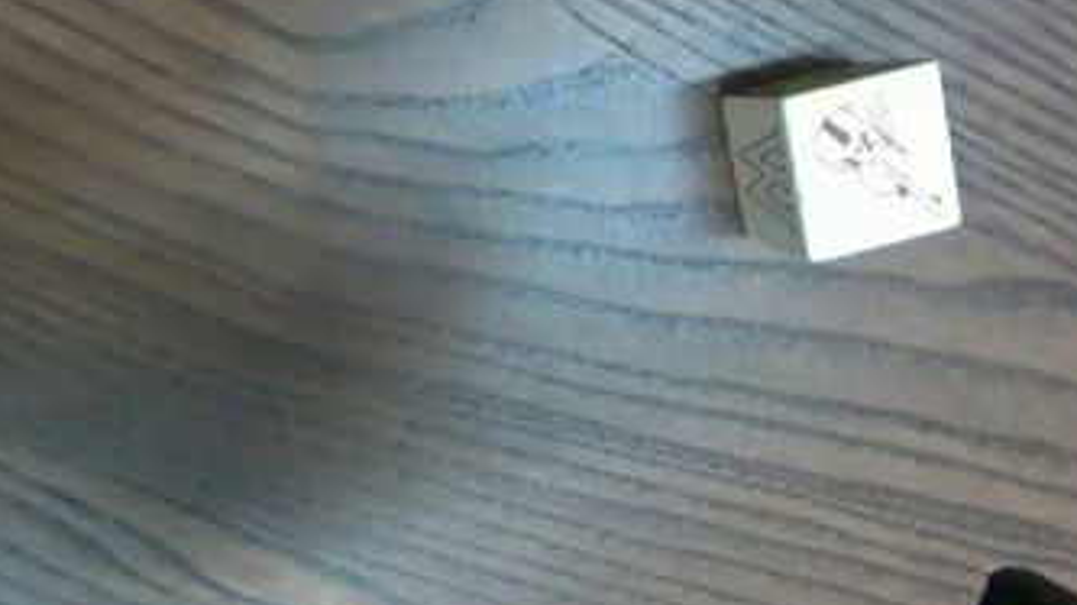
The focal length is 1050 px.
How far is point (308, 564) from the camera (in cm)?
22.2
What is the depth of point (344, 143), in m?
0.209
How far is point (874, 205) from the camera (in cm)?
19.0
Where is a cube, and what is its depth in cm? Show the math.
Pixel: (839, 134)
Edge pixels: (827, 72), (859, 250)
Size in the image = sqrt((859 - 827)**2 + (250 - 72)**2) = 181 px
Physical size ~ 3.3 cm
Depth = focal length * physical size / size in the image = 1050 * 3.3 / 181 = 19.1 cm
